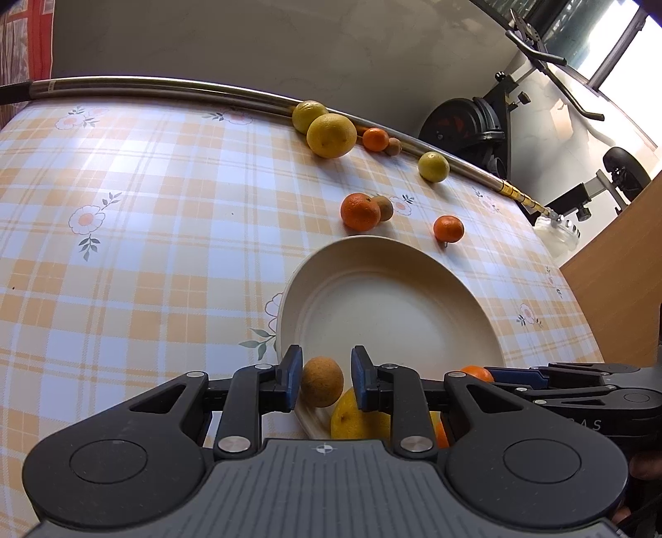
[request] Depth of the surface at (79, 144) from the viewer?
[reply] 21.7 centimetres.
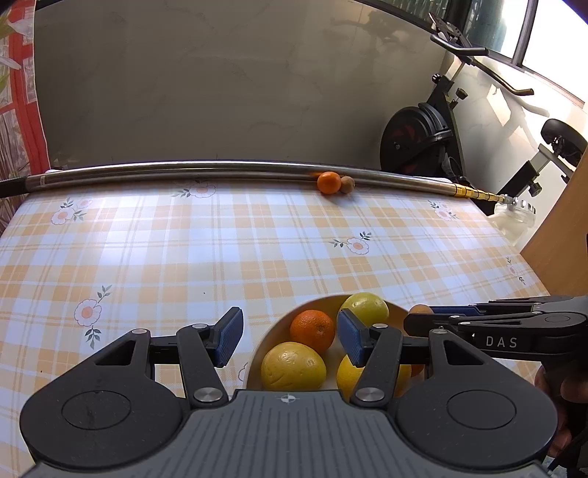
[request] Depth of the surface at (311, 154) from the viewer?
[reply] 151.3 centimetres.
